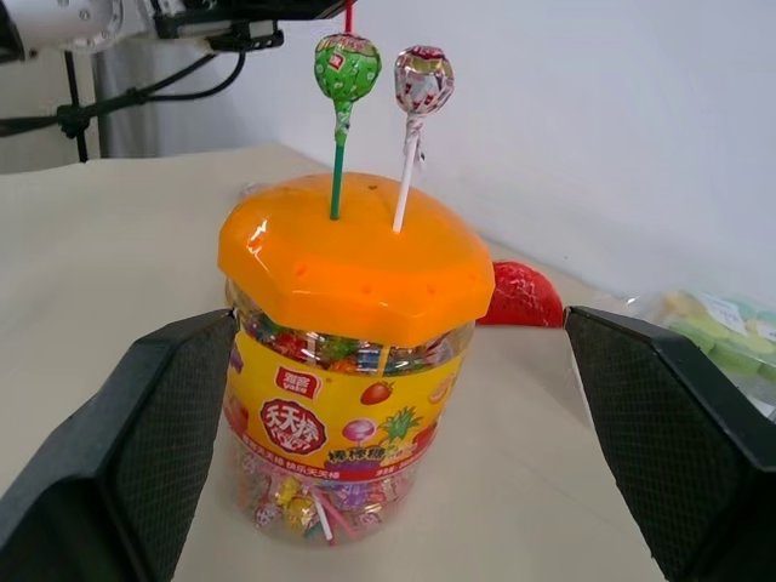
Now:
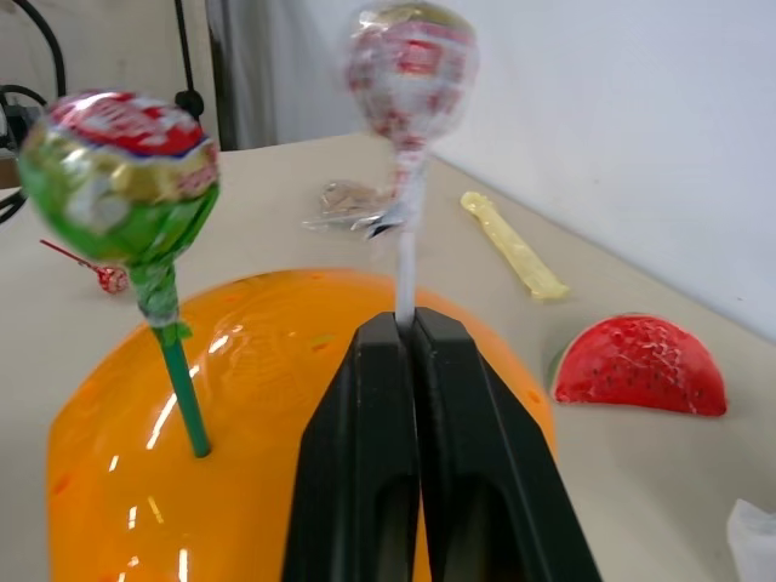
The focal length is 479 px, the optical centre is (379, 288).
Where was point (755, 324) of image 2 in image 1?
[577, 277]
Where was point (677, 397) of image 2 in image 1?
[535, 315]
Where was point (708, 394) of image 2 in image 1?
[553, 313]
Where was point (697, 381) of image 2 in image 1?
[546, 304]
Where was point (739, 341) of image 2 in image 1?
[568, 287]
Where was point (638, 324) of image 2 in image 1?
[506, 267]
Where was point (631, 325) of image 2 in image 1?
[501, 268]
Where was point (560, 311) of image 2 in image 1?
hidden
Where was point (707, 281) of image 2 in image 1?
[545, 250]
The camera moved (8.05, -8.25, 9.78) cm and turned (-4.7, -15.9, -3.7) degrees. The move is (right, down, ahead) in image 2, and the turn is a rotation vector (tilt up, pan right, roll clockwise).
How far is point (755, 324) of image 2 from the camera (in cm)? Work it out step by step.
In image 1: (577, 277)
Lens distortion: too large to triangulate
Depth by eye ≈ 48.5 cm
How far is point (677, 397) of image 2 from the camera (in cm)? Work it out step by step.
In image 1: (535, 315)
Lens distortion: small
With the camera's turn undone = (535, 315) rotated by (4.7, 15.9, 3.7) degrees = (700, 293)
Shift in y = 293 − 397 = -104 px
Pixels from centre = 293 − 288 = 5 px
Depth = (focal length × move down − pixels from centre × move ahead) / shift = (479 × (-8.25) − 5 × 9.78) / (-104) = (-3951.75 − 48.9) / (-104) = -4000.65 / (-104) = 38.5 cm
